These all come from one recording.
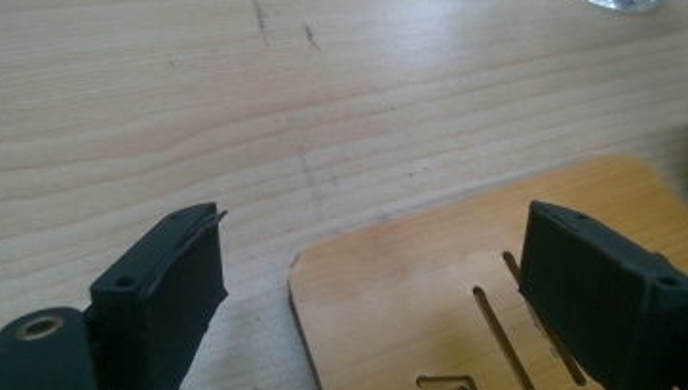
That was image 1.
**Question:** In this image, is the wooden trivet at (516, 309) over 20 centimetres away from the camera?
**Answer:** nope

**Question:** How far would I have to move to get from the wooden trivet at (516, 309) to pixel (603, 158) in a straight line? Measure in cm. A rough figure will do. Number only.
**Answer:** 8

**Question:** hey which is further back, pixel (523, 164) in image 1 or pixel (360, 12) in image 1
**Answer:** pixel (360, 12) in image 1

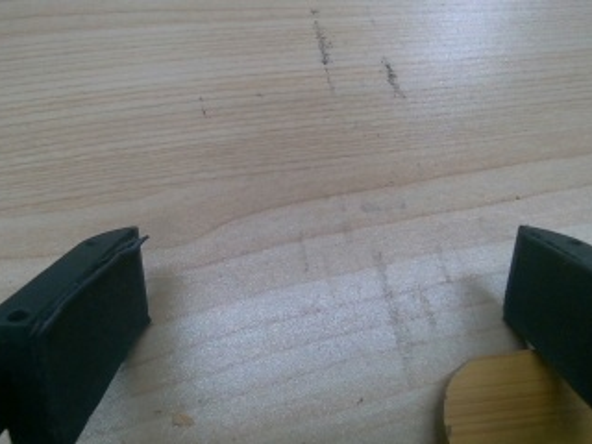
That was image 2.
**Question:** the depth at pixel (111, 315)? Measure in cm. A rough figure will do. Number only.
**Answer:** 7

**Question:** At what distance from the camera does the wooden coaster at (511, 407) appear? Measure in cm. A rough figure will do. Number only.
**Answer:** 8

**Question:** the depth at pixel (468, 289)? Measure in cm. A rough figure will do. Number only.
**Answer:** 10

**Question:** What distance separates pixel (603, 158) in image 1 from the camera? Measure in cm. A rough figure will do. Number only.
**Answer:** 16

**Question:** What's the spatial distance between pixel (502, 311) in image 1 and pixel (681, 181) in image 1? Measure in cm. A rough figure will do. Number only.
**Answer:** 11

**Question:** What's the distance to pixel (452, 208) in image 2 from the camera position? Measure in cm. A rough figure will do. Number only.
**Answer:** 11

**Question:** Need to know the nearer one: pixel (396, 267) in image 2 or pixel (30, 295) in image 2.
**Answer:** pixel (30, 295) in image 2

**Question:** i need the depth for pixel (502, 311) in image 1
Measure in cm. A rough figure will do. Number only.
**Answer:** 13

